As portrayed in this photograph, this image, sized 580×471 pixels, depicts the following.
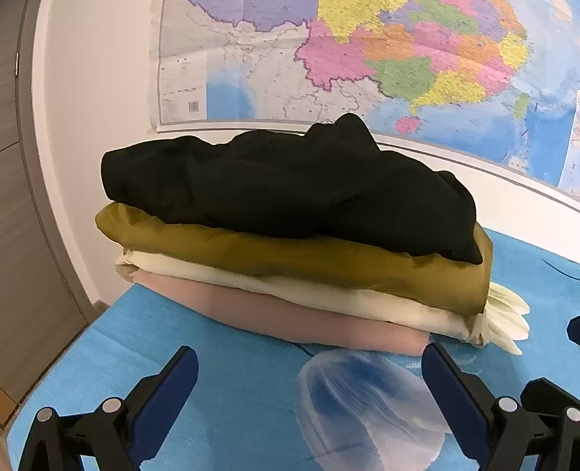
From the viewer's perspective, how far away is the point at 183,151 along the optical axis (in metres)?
0.345

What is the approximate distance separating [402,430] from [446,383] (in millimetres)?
134

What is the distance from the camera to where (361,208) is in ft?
0.718

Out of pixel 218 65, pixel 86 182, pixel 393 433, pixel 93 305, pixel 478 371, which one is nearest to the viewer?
pixel 393 433

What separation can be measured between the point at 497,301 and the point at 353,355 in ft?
0.758

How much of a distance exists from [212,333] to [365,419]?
6.35 inches

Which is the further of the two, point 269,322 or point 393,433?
point 269,322

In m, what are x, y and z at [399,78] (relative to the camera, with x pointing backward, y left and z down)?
(-0.336, -0.153, -0.235)

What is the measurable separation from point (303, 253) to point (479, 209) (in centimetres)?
33.2

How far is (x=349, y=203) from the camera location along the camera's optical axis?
219 mm

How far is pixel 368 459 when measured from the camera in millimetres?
146

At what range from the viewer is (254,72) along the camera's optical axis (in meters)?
0.413

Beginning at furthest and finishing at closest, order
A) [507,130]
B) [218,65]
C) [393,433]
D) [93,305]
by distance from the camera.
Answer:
1. [93,305]
2. [218,65]
3. [507,130]
4. [393,433]

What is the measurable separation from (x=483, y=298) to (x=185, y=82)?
0.593m

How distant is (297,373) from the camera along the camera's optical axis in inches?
8.51

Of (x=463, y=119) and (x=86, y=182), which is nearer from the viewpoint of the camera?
(x=463, y=119)

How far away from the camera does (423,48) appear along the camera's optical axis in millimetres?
298

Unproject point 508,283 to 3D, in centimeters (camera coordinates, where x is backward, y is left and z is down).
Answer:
(-32.0, -33.2, 6.2)

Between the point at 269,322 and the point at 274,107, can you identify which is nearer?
the point at 269,322

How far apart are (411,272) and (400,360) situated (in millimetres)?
88

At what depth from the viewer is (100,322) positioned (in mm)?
249

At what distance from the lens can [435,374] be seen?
0.087 m

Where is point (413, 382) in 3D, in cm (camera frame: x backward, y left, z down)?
(-20.2, -11.0, 12.8)
